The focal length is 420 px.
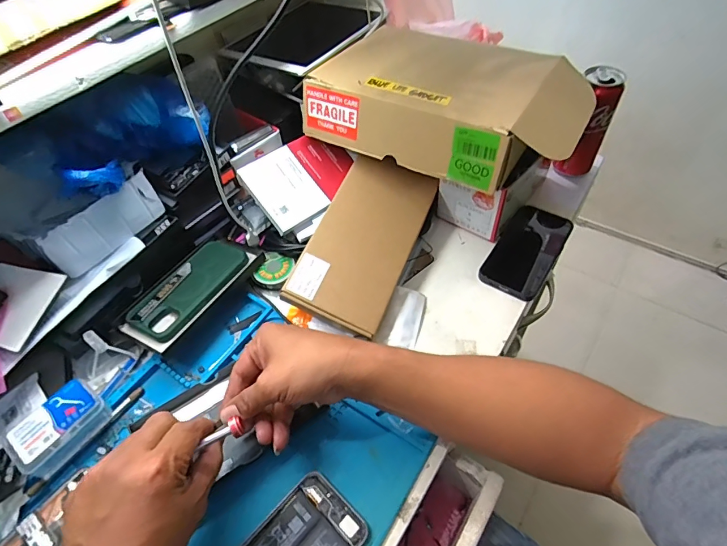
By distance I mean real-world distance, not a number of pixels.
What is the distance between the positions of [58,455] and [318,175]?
42.4 cm

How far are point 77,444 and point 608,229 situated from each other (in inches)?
63.33

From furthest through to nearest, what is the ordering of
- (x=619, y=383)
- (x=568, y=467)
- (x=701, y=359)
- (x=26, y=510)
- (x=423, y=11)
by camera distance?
(x=619, y=383), (x=701, y=359), (x=423, y=11), (x=26, y=510), (x=568, y=467)

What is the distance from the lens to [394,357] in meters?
0.351

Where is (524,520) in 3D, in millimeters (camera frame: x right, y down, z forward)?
(391, 601, 1020)

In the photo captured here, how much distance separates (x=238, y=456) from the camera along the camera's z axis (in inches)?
16.18

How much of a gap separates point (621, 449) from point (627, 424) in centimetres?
2.0

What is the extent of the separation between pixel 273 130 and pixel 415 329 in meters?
0.360

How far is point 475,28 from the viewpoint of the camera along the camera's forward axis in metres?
0.668

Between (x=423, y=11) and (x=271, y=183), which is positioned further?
(x=423, y=11)

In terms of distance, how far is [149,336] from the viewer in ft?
1.548

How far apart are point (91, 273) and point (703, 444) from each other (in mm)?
584

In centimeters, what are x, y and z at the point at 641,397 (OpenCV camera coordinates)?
(90.8, 40.6, 137.3)

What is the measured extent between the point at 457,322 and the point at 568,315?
3.636ft

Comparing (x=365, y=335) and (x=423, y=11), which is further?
(x=423, y=11)

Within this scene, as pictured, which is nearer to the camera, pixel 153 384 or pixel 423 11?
pixel 153 384

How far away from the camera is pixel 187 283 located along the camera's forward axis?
0.522 meters

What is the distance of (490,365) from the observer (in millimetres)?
353

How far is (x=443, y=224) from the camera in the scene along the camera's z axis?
23.65 inches

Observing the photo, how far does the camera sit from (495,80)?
489mm

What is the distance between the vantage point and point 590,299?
1.385 meters

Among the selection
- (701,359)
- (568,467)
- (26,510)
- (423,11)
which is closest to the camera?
(568,467)

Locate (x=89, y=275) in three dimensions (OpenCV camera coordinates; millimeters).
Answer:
(-311, 3, 477)
